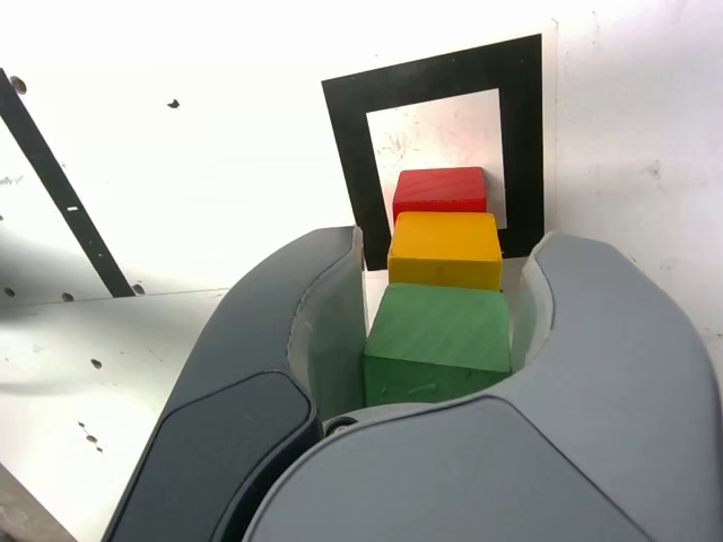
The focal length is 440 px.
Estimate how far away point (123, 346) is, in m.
0.339
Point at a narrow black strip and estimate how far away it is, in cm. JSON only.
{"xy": [57, 182], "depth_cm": 26.7}
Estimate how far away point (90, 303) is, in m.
0.320
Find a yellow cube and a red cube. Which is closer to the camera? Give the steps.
Yellow cube: at (446, 250), depth ≈ 15.9 cm
Red cube: at (441, 190), depth ≈ 19.5 cm
Comparison: 15.9 < 19.5
Closer: yellow cube
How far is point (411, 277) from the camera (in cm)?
15.9
